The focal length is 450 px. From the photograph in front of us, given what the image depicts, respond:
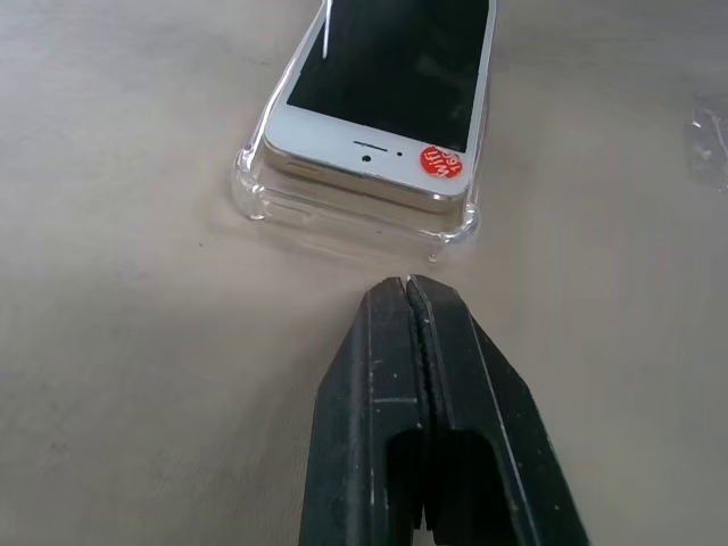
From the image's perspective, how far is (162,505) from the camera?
0.256 feet

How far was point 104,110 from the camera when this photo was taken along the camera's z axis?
0.120 m

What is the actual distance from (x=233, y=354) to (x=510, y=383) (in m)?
0.056

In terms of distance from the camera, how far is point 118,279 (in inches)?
3.84

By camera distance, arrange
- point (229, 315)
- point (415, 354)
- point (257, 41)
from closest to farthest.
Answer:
point (415, 354) → point (229, 315) → point (257, 41)

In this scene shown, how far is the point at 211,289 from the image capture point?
0.100m

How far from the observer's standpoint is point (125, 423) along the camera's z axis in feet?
0.273

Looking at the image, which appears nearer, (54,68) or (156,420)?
(156,420)

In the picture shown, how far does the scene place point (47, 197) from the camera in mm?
103

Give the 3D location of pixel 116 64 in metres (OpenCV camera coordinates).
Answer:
(-0.071, -0.060, 0.126)

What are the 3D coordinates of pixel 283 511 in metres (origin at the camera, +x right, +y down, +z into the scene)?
(-0.014, 0.043, 0.080)

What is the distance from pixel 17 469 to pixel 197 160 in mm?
77

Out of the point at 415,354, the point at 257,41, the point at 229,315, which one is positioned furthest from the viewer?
the point at 257,41

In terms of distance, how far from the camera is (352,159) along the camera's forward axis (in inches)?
4.27

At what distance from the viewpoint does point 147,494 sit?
0.258 ft

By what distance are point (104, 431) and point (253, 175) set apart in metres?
0.064

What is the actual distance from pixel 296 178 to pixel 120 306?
0.159 feet

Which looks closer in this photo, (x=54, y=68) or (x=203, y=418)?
(x=203, y=418)

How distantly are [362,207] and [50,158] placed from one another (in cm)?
7.7

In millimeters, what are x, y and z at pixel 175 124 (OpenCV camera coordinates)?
(-51, -41, 122)

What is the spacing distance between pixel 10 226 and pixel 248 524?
0.267 feet

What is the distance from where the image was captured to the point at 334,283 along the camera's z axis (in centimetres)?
10.6
